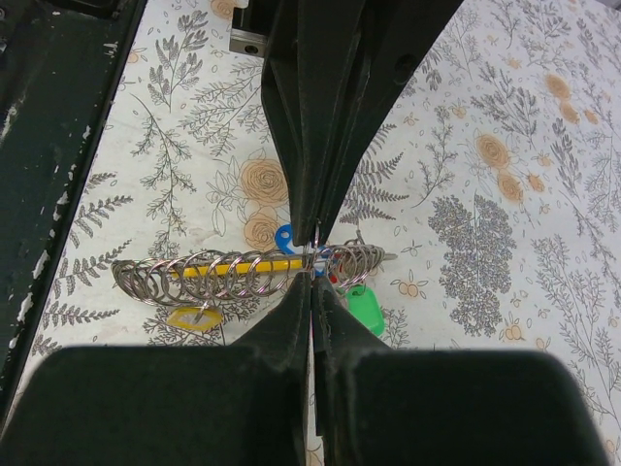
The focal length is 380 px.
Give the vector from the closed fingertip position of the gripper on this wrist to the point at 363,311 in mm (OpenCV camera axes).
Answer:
(32, 28, 89)

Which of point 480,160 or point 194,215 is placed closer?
point 194,215

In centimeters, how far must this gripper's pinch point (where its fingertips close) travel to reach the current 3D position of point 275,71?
9.0

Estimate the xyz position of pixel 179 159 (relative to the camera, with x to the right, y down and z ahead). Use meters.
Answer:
(-0.092, -0.053, 0.260)

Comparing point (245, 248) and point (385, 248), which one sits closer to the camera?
point (245, 248)

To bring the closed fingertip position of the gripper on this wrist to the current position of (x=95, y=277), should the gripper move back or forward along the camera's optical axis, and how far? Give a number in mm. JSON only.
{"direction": "forward", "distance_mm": 66}

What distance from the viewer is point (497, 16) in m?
0.48

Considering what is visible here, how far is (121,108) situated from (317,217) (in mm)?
188

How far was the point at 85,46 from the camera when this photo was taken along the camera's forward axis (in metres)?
0.27

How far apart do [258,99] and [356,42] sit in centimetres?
19.5

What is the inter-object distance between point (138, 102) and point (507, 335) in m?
0.33

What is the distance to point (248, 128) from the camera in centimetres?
28.8

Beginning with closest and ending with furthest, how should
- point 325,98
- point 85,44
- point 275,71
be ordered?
point 325,98 → point 275,71 → point 85,44

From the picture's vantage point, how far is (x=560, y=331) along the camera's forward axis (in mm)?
313

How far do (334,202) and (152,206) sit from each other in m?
0.14

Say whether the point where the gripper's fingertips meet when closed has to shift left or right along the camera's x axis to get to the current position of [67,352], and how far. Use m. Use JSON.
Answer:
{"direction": "left", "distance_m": 0.022}

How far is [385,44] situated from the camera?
12.0cm

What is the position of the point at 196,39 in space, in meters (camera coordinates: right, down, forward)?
(-0.095, -0.160, 0.305)

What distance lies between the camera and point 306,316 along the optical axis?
0.10 metres

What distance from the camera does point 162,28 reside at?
298 mm

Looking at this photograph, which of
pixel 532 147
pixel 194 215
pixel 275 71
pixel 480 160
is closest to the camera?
pixel 275 71

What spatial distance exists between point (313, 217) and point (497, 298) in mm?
217

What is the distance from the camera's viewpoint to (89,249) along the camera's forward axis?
8.65 inches

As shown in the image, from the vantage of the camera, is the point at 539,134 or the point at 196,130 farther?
the point at 539,134

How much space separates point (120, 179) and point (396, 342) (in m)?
0.21

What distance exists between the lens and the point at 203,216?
0.25m

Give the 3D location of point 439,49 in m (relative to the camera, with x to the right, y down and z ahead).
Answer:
(0.136, -0.205, 0.410)
